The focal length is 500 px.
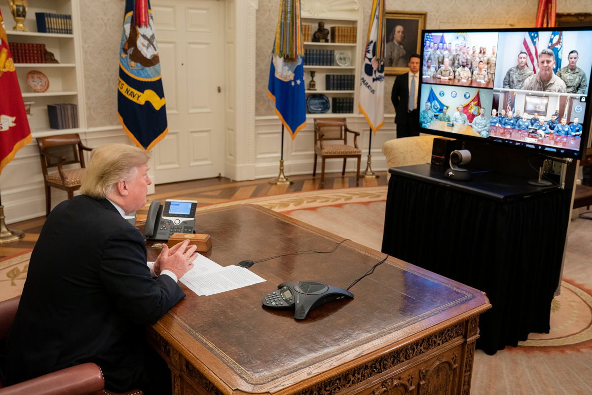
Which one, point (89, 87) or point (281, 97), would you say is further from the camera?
point (281, 97)

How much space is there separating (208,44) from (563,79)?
4928 millimetres

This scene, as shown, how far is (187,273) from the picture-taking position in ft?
7.04

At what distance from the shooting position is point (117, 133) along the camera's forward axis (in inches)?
236

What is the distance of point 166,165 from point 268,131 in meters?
1.52

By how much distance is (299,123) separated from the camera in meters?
6.86

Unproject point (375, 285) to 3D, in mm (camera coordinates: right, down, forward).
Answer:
(322, 358, 2045)

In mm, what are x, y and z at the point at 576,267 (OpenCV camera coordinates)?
(2438, 606, 4363)

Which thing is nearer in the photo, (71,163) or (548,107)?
(548,107)

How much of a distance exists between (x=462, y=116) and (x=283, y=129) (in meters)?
3.75

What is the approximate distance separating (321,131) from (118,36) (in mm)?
3005

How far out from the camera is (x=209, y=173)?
286 inches

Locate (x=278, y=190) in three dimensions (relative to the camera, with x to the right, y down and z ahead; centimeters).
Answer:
(-22, -9, 663)

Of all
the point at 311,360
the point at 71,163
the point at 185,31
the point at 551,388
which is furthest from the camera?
the point at 185,31

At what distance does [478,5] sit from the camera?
25.8ft

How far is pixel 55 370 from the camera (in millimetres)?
1680

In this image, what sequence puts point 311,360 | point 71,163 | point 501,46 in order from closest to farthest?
point 311,360 < point 501,46 < point 71,163

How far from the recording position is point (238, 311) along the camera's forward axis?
5.90ft

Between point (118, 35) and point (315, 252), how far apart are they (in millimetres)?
4523

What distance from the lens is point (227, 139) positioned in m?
7.21

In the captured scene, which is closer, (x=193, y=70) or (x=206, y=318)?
(x=206, y=318)

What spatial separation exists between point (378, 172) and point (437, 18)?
252 centimetres

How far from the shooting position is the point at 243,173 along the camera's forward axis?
7117 millimetres
